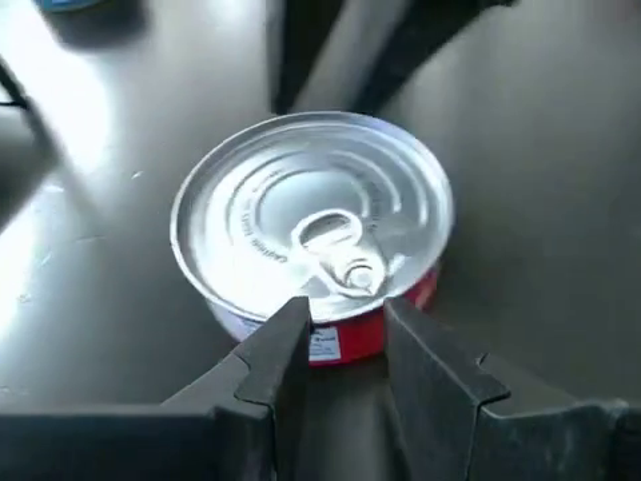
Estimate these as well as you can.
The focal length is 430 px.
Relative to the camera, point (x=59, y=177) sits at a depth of 195 millimetres.
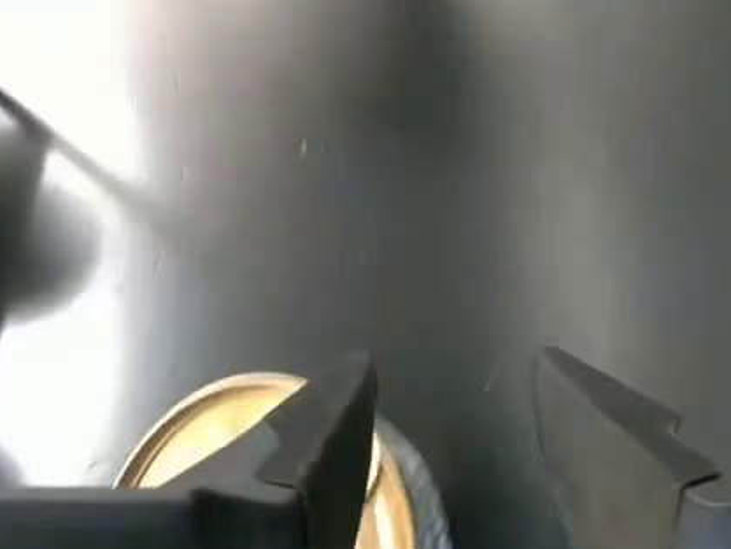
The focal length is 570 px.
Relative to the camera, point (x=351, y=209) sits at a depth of 200 millimetres.
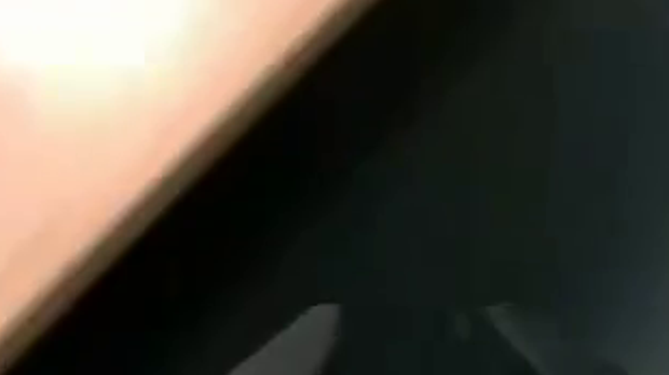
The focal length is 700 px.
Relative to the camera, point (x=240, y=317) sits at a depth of 223 millimetres.
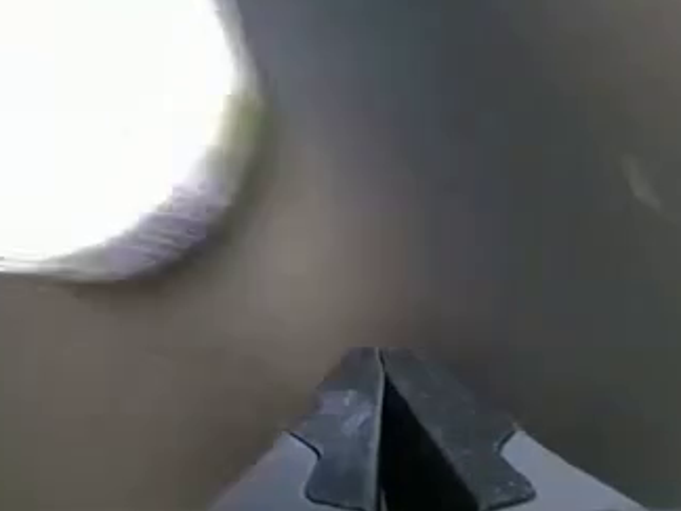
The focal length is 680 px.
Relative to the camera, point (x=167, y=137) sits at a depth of 129 millimetres.
